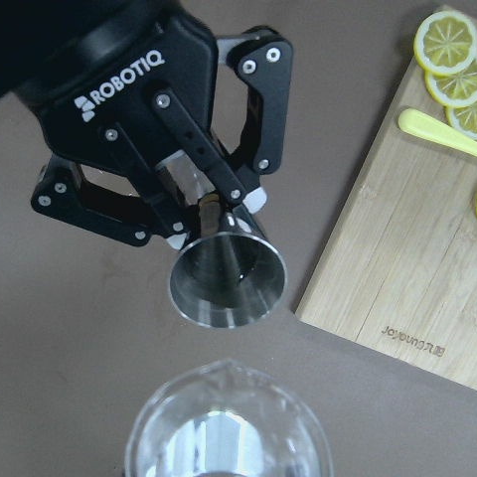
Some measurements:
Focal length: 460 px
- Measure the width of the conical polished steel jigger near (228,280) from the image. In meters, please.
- It's about 0.050 m across.
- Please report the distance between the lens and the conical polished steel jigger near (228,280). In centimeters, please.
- 22.5 cm from the camera.
